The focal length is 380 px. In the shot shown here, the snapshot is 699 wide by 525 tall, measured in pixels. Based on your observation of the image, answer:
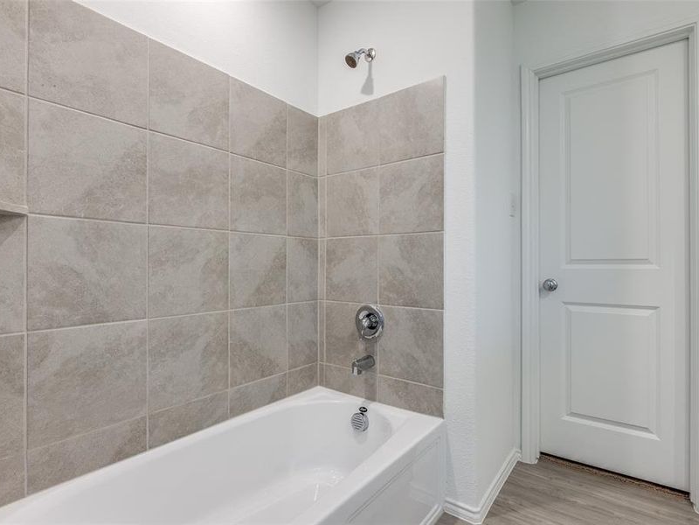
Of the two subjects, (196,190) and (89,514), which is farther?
(196,190)

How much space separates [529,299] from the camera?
6.51 ft

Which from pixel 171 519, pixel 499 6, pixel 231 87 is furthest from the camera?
pixel 499 6

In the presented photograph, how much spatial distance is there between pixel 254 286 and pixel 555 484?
1.65m

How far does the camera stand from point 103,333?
1.17 metres

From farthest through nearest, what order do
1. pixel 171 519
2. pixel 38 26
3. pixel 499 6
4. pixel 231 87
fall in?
pixel 499 6, pixel 231 87, pixel 171 519, pixel 38 26

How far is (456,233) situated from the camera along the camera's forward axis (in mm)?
1546

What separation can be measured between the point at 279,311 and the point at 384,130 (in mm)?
966

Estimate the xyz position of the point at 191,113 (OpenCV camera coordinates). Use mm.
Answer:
(-590, -557, 1397)

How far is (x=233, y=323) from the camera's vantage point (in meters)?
1.54

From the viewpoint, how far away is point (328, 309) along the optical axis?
1.93 m

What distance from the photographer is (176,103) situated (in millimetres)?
1350

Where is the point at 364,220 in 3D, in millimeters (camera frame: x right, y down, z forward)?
(72, -202, 1791)

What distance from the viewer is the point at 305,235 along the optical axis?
189 centimetres

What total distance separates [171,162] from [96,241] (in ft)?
1.23

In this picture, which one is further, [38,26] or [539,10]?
[539,10]

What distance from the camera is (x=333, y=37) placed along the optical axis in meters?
1.94

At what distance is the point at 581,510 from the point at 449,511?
0.55 m

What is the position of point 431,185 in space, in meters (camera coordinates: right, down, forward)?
(0.35, -0.32, 1.60)

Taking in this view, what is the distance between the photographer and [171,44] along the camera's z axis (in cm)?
134

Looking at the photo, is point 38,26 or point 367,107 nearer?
point 38,26

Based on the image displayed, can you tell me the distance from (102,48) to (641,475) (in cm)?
276

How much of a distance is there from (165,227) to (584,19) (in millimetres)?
2133
